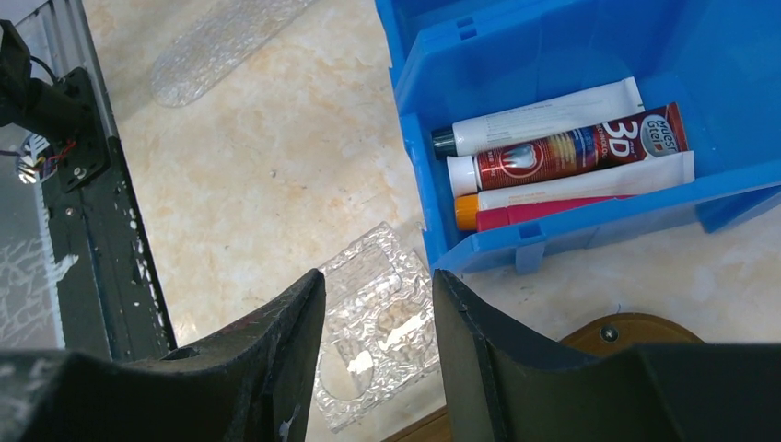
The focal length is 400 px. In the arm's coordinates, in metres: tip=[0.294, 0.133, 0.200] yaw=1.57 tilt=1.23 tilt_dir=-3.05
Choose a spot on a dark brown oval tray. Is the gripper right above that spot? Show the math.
Dark brown oval tray: pixel (635, 331)
Where the gripper would land: (445, 326)
Offset right in the image: about 0.128 m
Offset up in the image: about -0.010 m
Image right, in the arm's axes = (cos(yaw), sin(yaw)) = (cos(1.57), sin(1.57)) = (0.001, 1.000)
Image up, in the arm's axes = (-sin(yaw), cos(yaw)) = (-1.000, 0.001)
Move = offset right * image right + offset up * image up = 0.128 * (0.001, 1.000) + (-0.010) * (-1.000, 0.001) = (0.010, 0.128) m
Target = tip + move = (0.294, 0.133) + (0.010, 0.128) = (0.304, 0.261) m
Length of the move = sqrt(0.010^2 + 0.128^2) = 0.128 m
Lined up (within 0.02 m)? 0.128 >= 0.02, so no
